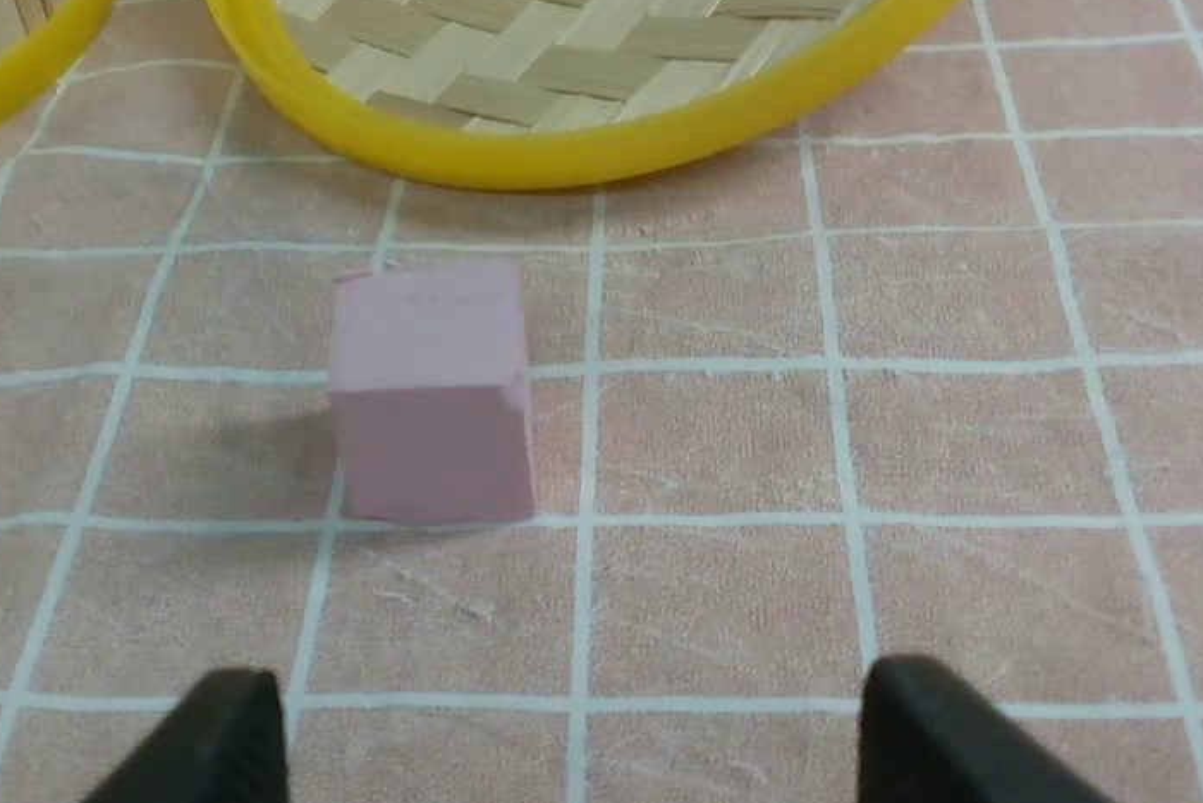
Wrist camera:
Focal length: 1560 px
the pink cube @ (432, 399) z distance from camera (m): 0.269
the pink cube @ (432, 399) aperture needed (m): 0.035
